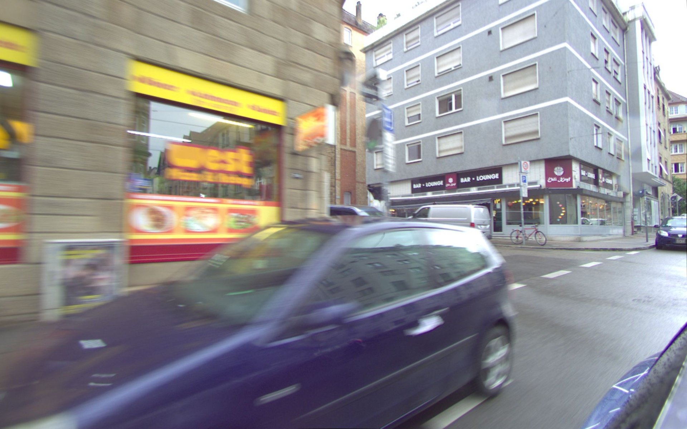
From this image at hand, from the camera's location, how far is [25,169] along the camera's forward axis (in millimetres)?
4706

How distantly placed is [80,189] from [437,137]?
22558 mm

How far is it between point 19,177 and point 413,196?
23.0 metres

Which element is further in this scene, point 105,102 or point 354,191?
point 354,191

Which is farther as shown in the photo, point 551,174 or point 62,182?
point 551,174

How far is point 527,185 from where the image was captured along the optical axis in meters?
17.7

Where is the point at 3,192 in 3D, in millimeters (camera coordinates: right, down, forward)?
(-4374, -226, 4635)

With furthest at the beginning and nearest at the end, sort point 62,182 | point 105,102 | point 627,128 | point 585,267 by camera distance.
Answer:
1. point 627,128
2. point 585,267
3. point 105,102
4. point 62,182

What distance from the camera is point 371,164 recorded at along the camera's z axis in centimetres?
2926

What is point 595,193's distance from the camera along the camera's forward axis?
20.3m

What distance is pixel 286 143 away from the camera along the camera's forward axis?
724cm

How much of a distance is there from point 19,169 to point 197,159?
237cm

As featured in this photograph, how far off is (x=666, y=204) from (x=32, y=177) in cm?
4778

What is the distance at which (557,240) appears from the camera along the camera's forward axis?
18.1 metres

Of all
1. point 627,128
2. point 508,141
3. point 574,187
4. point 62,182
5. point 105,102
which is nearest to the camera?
point 62,182

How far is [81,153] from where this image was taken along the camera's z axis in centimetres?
495

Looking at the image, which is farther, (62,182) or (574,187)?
(574,187)

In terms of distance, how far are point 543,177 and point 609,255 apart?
24.7 feet

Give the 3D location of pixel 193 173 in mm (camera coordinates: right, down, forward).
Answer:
(-2543, -610, 6192)

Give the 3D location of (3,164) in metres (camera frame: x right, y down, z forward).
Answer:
(-4.40, -0.57, 4.66)

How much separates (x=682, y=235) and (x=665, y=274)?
9.68 meters

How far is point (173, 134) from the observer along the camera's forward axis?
10.6m

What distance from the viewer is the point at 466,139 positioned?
22767 mm
